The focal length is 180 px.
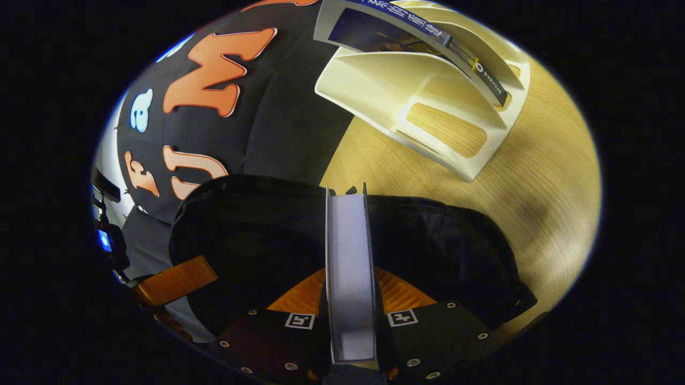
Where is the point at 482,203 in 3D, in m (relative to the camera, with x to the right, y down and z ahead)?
(0.154, 0.008, 0.146)

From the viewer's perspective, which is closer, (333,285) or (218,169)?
(333,285)

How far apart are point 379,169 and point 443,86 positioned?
23.5 cm

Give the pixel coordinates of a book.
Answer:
(347, 240)

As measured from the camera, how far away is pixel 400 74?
231 mm

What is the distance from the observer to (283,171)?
0.619m

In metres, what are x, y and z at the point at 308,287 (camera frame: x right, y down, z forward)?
(-0.025, 0.073, 0.105)

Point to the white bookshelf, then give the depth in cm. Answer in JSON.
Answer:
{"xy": [428, 97], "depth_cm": 23.5}

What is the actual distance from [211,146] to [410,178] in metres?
0.602

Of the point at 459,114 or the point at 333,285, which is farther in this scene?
the point at 459,114

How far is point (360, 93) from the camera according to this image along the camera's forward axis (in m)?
0.256

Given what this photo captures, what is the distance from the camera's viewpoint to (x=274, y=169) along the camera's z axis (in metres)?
0.596

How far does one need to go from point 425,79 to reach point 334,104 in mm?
316

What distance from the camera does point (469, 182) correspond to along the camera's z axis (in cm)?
16.7

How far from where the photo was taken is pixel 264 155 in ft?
1.768

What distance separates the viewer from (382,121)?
28.8 cm

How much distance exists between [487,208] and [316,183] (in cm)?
64.3

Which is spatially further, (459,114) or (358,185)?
(358,185)

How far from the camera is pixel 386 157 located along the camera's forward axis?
1.095 feet

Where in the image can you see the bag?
(257, 230)
